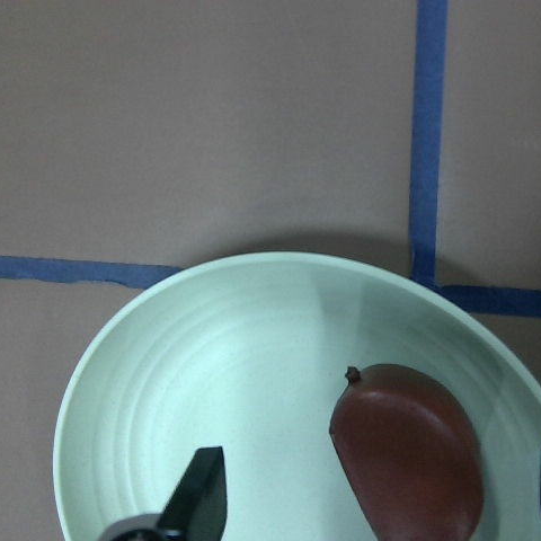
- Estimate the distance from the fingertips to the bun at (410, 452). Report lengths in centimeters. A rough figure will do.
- 1 centimeter
